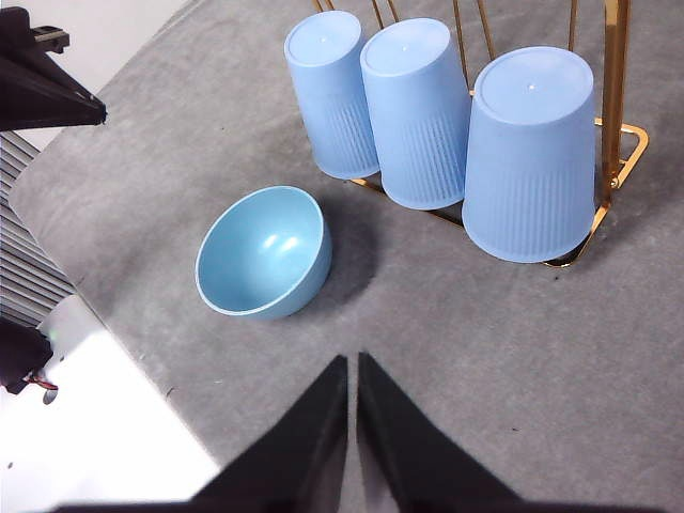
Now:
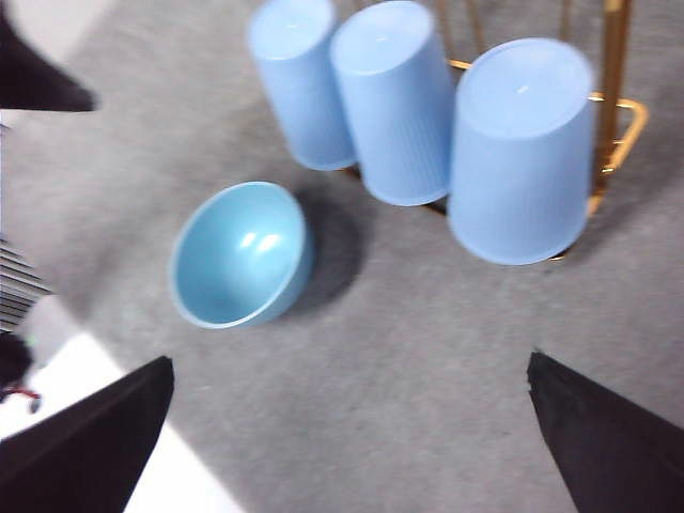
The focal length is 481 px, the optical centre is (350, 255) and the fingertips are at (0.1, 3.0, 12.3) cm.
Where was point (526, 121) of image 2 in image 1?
[534, 111]
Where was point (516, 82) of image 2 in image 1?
[527, 81]
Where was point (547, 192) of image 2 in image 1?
[554, 183]
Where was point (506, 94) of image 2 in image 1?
[516, 90]
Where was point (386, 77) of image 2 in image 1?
[408, 80]
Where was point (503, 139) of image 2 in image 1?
[513, 126]
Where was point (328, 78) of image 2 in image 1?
[354, 88]
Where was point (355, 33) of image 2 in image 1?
[381, 43]
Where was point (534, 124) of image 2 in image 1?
[542, 114]
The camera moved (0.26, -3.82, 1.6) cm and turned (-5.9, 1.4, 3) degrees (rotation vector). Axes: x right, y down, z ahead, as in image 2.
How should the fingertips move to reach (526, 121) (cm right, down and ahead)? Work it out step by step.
Same point in image 1: (534, 111)
Lens distortion: small
With the camera's turn undone = (534, 111) rotated by (5.9, -1.4, -3) degrees = (518, 47)
Disparity in y = 47 − 121 = -74 px
Pixels from centre = 47 − 255 = -208 px
Depth = (focal length × move down − pixels from centre × move ahead) / disparity = (481 × (-3.82) − (-208) × 1.6) / (-74) = (-1837.42 − (-332.8)) / (-74) = -1504.62 / (-74) = 20.3 cm
Right of the camera = (x − centre x) × depth / focal length = (526 − 350) × 20.3 / 481 = 7.4 cm
Down from the camera = (y − centre y) × depth / focal length = (121 − 255) × 20.3 / 481 = -5.7 cm
From the fingertips = (right, down, depth) − fingertips = (7.4, -5.7, 20.3) − (0.1, 3.0, 12.3) = (7.3, -8.7, 8.0) cm
Is that point where the fingertips would close? no
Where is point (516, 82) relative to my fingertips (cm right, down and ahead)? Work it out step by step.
Same point in image 1: (527, 81)
Lens distortion: small
With the camera's turn undone = (527, 81) rotated by (5.9, -1.4, -3) degrees = (510, 15)
Disparity in y = 15 − 82 = -67 px
Pixels from centre = 15 − 255 = -240 px
Depth = (focal length × move down − pixels from centre × move ahead) / disparity = (481 × (-3.82) − (-240) × 1.6) / (-67) = (-1837.42 − (-384)) / (-67) = -1453.42 / (-67) = 21.7 cm
Right of the camera = (x − centre x) × depth / focal length = (516 − 350) × 21.7 / 481 = 7.5 cm
Down from the camera = (y − centre y) × depth / focal length = (82 − 255) × 21.7 / 481 = -7.8 cm
From the fingertips = (right, down, depth) − fingertips = (7.5, -7.8, 21.7) − (0.1, 3.0, 12.3) = (7.4, -10.8, 9.4) cm
Is that point where the fingertips would close? no
